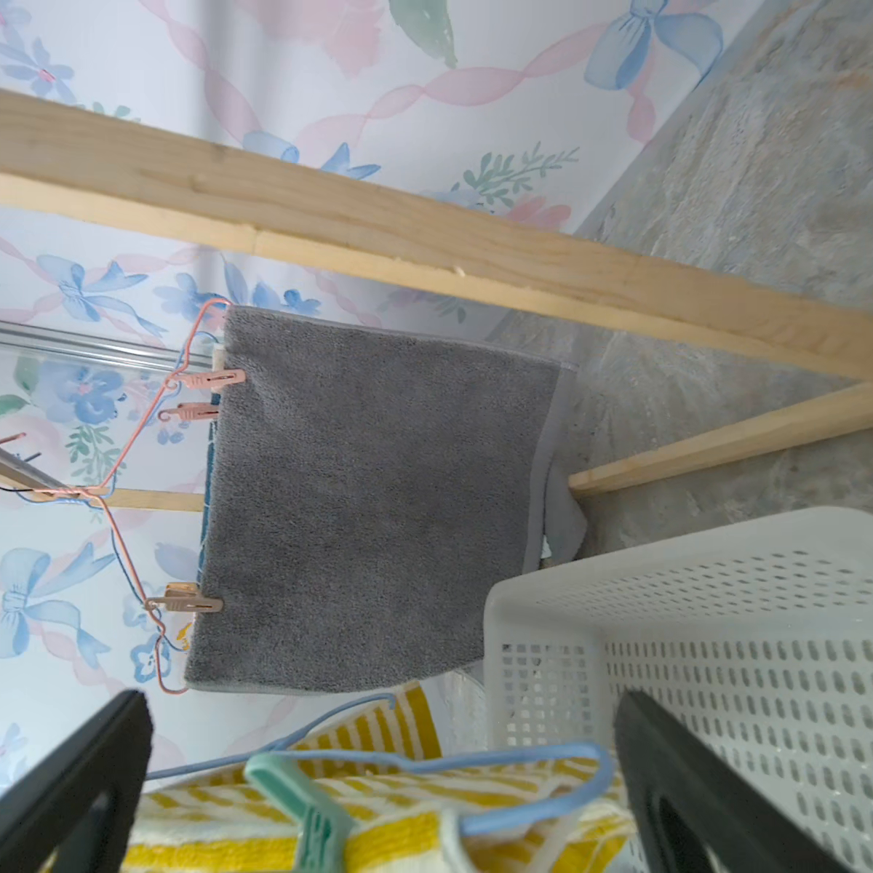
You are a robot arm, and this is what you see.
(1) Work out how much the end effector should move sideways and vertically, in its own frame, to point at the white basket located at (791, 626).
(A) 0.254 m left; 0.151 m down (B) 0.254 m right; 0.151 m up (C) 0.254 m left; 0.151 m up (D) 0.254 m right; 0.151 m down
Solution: (D)
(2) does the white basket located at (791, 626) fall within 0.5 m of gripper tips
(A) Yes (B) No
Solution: (A)
